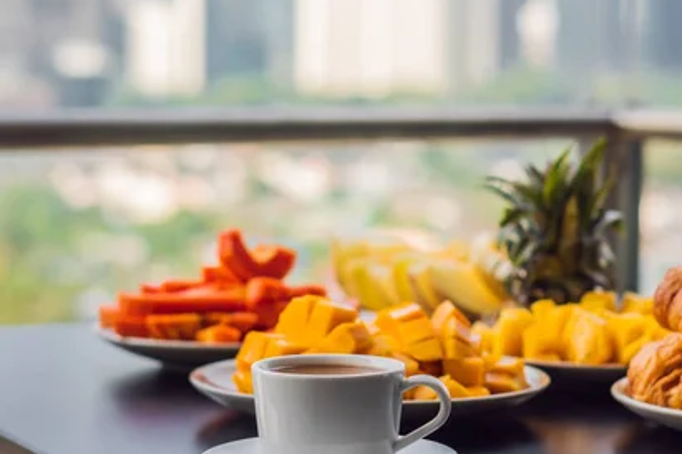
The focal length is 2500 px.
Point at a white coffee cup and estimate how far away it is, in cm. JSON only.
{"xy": [336, 415], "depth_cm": 144.5}
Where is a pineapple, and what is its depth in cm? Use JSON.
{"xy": [558, 231], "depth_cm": 198.6}
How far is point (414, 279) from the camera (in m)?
2.087
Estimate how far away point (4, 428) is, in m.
1.672
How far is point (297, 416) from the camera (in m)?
1.449
